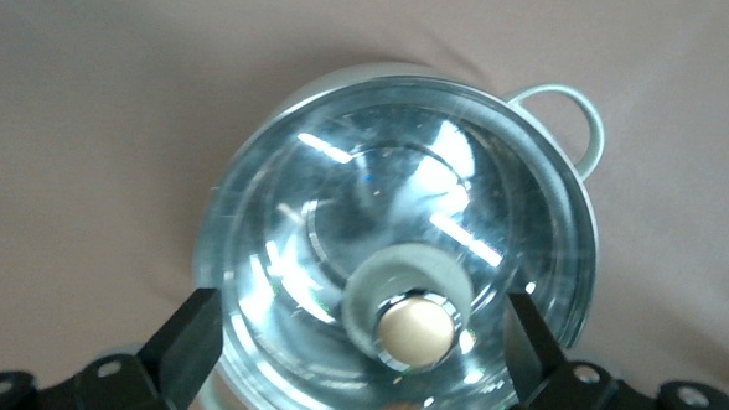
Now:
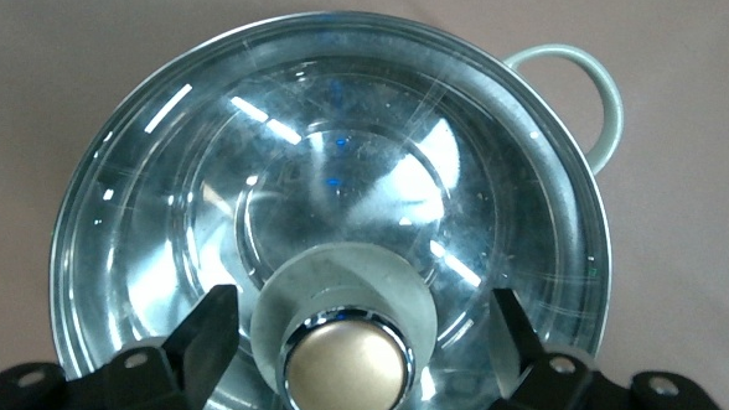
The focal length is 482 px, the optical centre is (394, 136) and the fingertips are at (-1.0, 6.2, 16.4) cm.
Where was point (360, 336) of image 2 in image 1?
[423, 308]
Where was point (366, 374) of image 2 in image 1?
[429, 333]
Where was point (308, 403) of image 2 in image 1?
[392, 352]
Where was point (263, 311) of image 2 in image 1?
[350, 295]
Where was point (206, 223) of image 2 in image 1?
[282, 229]
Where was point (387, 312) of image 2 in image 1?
[438, 291]
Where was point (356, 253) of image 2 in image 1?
[413, 250]
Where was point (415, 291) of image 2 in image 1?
[457, 275]
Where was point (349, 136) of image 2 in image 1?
[386, 153]
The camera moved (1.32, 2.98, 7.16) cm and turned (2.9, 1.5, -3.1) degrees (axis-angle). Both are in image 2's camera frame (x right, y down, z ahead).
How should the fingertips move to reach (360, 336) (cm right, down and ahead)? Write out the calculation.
In image 1: (423, 308)
Lens distortion: small
Corrected for the turn = (423, 308) rotated by (-2.9, -1.5, 3.1) degrees = (401, 337)
Disparity in x = 401 - 360 = 41 px
Pixels from centre = 401 - 394 = 7 px
Depth = (focal length * move right - pixels from centre * move ahead) / disparity = (482 * 1.32 - 7 * 7.16) / 41 = (636.24 - 50.12) / 41 = 586.12 / 41 = 14.3 cm
Right of the camera = (x - centre x) * depth / focal length = (360 - 394) * 14.3 / 482 = -1.0 cm
Down from the camera = (y - centre y) * depth / focal length = (336 - 136) * 14.3 / 482 = 5.9 cm
From the fingertips = (right, down, depth) - fingertips = (-1.0, 5.9, 14.3) - (-1.0, 6.2, 16.4) = (0.0, -0.3, -2.1) cm
Between the fingers? yes
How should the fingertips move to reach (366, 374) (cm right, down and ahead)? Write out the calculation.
In image 1: (429, 333)
Lens distortion: small
Corrected for the turn = (429, 333) rotated by (-2.9, -1.5, 3.1) degrees = (405, 363)
Disparity in x = 405 - 366 = 39 px
Pixels from centre = 405 - 394 = 11 px
Depth = (focal length * move right - pixels from centre * move ahead) / disparity = (482 * 1.32 - 11 * 7.16) / 39 = (636.24 - 78.76) / 39 = 557.48 / 39 = 14.3 cm
Right of the camera = (x - centre x) * depth / focal length = (366 - 394) * 14.3 / 482 = -0.8 cm
Down from the camera = (y - centre y) * depth / focal length = (374 - 136) * 14.3 / 482 = 7.1 cm
From the fingertips = (right, down, depth) - fingertips = (-0.8, 7.1, 14.3) - (-1.0, 6.2, 16.4) = (0.2, 0.9, -2.1) cm
Between the fingers? yes
